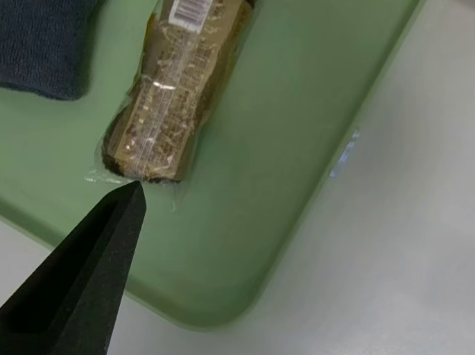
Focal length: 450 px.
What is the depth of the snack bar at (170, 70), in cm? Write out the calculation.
Real span ≈ 4.3 cm
Edge pixels: (141, 59), (222, 90)
Span in pixels = √((222 - 141)² + (90 - 59)²) = 87 px
Depth = focal length · real span / span in pixels = 450 · 4.3 / 87 = 22.2 cm
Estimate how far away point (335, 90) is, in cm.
24.7
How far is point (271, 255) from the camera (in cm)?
25.0
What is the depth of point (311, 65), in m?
0.25
